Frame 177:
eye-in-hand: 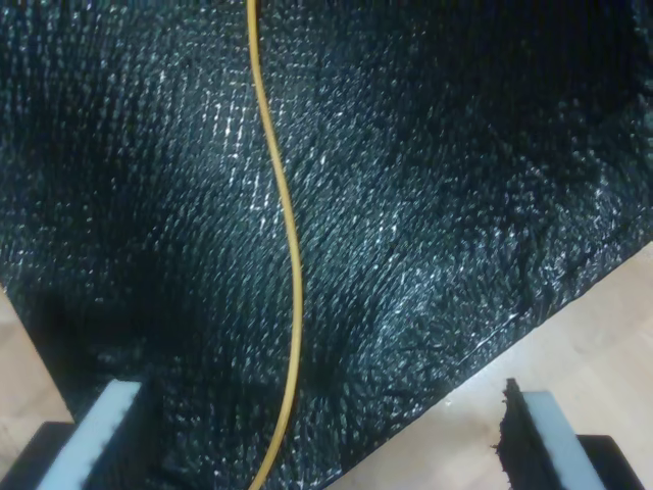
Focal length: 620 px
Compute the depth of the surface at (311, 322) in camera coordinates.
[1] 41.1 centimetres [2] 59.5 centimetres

[1]

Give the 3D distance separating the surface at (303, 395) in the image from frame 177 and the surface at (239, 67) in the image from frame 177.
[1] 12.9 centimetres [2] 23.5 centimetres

[2]

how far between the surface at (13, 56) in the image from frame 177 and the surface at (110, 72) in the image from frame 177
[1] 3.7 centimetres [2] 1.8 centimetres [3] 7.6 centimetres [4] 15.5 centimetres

[3]

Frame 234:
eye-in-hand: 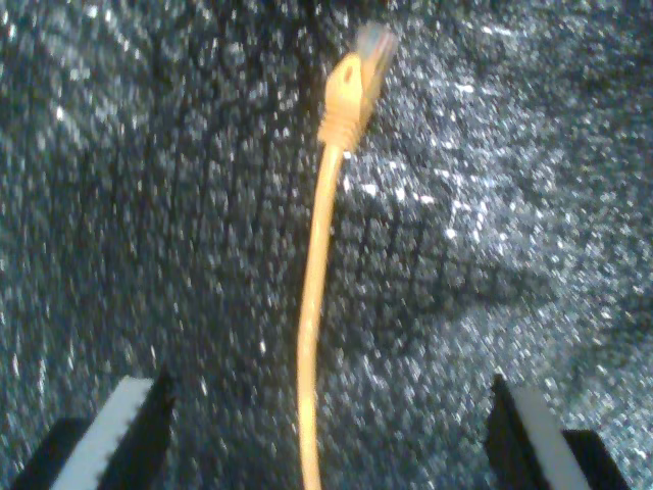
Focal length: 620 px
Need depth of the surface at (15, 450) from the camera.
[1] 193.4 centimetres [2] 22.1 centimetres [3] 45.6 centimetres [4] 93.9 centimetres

[2]

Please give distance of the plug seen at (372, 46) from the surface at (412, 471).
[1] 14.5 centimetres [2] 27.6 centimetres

[1]

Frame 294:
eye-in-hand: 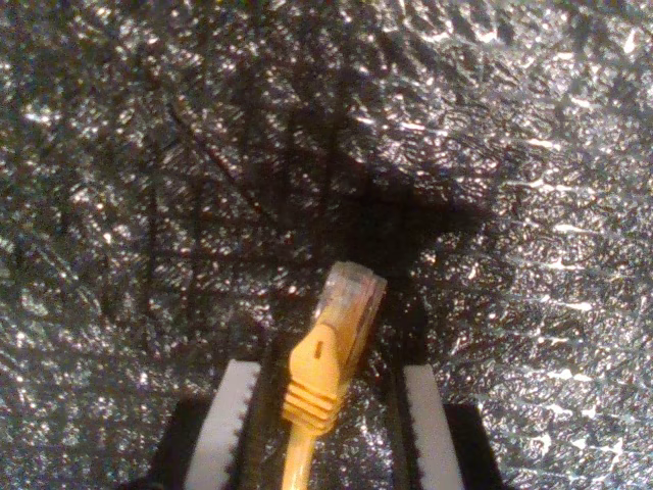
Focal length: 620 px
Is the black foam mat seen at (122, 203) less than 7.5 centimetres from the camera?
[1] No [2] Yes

[1]

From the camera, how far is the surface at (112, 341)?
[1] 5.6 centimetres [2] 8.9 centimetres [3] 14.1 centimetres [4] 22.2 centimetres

[3]

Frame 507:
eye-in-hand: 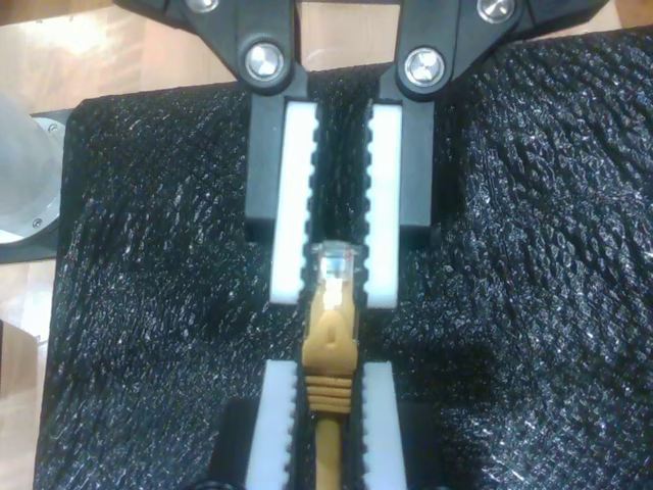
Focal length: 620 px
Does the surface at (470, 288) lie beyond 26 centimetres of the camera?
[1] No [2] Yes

[2]

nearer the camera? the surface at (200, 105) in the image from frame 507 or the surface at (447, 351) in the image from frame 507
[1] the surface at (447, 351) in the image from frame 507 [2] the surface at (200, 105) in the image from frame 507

[1]

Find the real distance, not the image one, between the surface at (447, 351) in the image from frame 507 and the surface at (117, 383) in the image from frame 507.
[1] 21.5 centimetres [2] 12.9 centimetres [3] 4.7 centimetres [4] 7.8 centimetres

[1]

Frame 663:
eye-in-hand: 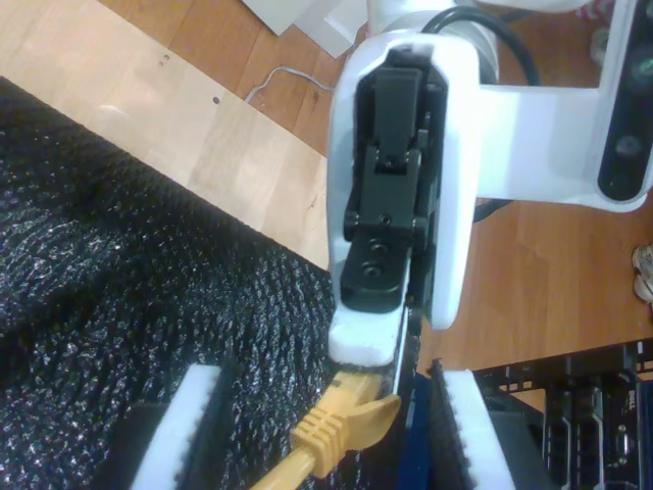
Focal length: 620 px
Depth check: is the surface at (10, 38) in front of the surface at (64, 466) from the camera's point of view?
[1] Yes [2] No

[2]

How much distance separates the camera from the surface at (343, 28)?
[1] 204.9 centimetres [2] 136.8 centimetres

[1]

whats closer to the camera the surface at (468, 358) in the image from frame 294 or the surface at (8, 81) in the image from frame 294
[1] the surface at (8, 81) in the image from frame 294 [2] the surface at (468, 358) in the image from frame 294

[1]

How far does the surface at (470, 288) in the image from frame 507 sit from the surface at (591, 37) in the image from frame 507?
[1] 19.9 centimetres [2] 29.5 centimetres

[1]

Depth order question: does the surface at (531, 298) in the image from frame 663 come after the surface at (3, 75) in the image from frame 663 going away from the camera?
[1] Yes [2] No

[1]

